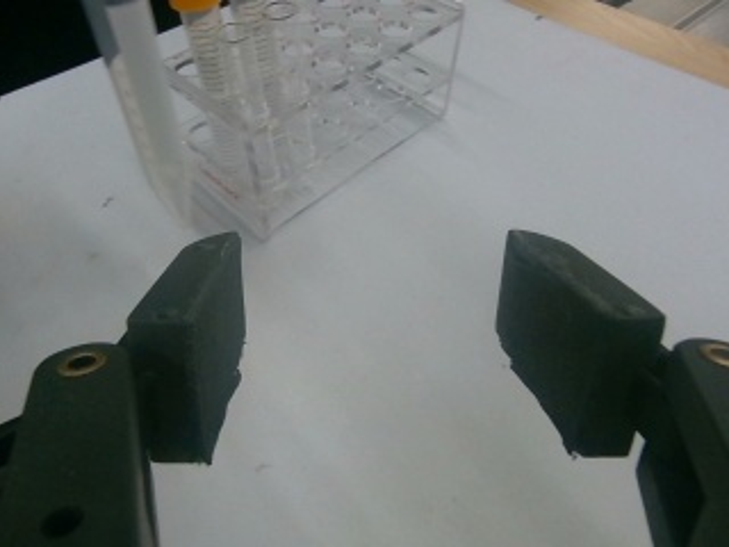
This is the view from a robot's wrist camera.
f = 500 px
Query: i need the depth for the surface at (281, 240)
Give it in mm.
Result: 264 millimetres
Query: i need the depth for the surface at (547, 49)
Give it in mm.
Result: 384 millimetres
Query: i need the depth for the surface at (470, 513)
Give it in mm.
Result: 187 millimetres
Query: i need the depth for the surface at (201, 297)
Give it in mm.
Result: 77 millimetres
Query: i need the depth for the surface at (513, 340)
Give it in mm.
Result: 100 millimetres
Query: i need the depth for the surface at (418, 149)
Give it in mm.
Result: 310 millimetres
